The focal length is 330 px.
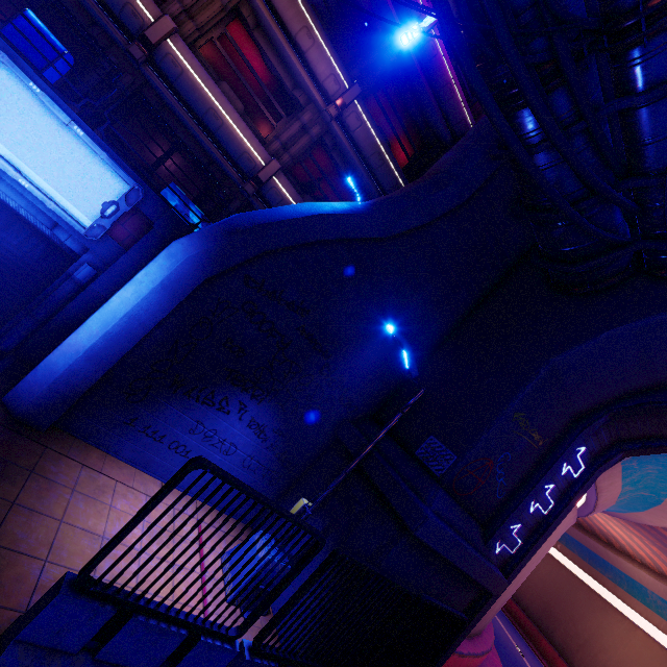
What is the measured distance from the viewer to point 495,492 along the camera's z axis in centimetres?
828

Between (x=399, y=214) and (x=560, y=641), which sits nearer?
(x=399, y=214)

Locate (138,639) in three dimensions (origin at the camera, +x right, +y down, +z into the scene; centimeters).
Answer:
(-227, 355, 387)

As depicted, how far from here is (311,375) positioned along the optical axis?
8.62m

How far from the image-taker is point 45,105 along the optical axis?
20.3 feet

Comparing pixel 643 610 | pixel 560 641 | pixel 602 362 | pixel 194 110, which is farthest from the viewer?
pixel 560 641

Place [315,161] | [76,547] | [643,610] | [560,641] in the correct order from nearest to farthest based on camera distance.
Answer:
[76,547] → [315,161] → [643,610] → [560,641]

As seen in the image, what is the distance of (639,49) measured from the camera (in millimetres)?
5023

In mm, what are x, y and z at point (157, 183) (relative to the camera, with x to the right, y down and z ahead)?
(-6158, -5245, 11695)

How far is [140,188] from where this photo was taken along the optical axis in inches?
277

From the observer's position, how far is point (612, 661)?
2648 centimetres

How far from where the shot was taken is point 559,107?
19.3ft

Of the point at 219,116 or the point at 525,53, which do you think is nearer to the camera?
the point at 525,53

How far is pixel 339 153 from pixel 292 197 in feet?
11.5

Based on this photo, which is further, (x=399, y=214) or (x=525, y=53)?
(x=399, y=214)

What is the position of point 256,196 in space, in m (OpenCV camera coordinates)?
(-3.12, -5.58, 13.58)

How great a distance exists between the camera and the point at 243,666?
14.8 feet

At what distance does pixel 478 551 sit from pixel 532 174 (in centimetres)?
816

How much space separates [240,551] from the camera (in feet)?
23.5

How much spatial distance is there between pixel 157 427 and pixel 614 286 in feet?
36.3

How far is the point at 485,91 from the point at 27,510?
8962mm

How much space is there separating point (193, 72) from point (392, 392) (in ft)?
41.1

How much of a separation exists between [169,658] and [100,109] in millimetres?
14758
